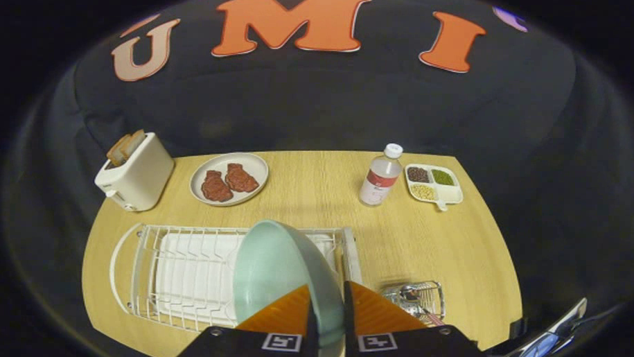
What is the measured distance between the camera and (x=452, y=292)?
34.3cm

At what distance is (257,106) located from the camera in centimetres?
55.9

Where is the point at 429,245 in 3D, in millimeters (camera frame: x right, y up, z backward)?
(247, -162, -431)

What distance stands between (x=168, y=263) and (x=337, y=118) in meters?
0.576

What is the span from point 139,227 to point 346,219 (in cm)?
51.7

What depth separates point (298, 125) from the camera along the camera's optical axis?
607 millimetres

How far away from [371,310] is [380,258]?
352mm

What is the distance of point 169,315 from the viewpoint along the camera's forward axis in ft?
0.961

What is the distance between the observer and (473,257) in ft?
1.315

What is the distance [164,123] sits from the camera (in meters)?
0.570

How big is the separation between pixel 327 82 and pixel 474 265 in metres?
0.599

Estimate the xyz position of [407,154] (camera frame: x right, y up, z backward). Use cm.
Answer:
(26.7, 8.7, -63.5)

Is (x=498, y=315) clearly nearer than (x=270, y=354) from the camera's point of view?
No

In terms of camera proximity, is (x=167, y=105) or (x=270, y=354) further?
(x=167, y=105)

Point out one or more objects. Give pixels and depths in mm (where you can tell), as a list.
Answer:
- white ribbed drain tray [192,276]: 363 mm
- white divided tray [434,185]: 531 mm
- grey plate [228,179]: 533 mm
- bench [321,191]: 530 mm
- small wire basket [424,297]
- cream toaster [137,170]: 412 mm

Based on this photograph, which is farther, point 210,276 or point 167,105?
point 167,105

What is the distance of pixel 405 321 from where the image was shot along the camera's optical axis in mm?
78

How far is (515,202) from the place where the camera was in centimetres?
68.2
